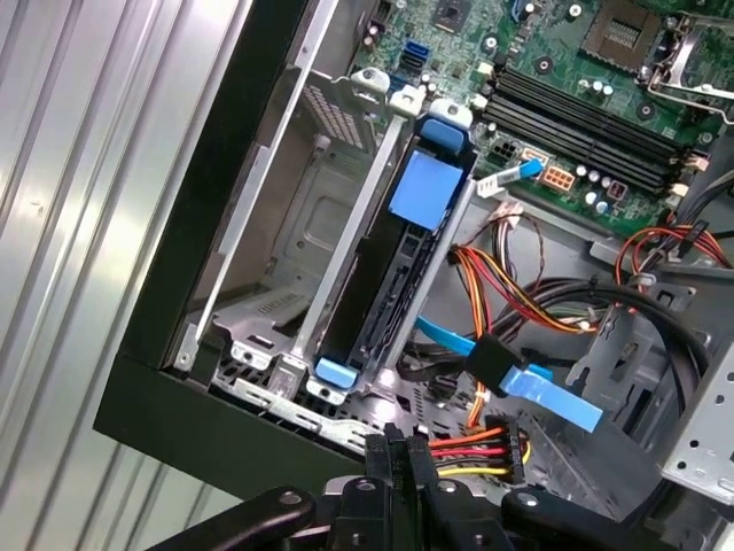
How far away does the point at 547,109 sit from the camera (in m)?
0.30

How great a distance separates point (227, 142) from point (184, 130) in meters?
0.21

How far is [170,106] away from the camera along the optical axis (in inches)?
13.51

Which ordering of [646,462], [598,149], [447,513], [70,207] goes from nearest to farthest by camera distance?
[447,513], [646,462], [598,149], [70,207]

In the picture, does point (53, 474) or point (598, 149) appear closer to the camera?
point (598, 149)

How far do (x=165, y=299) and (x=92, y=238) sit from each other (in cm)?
23.2

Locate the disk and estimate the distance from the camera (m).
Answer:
[390,270], 0.188 m

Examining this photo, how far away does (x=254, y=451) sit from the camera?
0.589ft

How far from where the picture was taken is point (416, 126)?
0.18 meters

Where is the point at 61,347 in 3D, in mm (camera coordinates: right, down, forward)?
(-250, 54, 367)

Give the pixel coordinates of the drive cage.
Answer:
[287,287]

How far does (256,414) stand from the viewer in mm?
183

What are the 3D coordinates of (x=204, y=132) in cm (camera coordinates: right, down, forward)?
(-6.1, -5.6, 16.8)

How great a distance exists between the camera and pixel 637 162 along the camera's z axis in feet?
0.99

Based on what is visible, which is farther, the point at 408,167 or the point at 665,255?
the point at 665,255

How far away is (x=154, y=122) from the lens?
1.132ft

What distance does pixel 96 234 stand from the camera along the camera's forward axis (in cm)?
35.6

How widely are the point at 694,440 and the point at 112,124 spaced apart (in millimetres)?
411
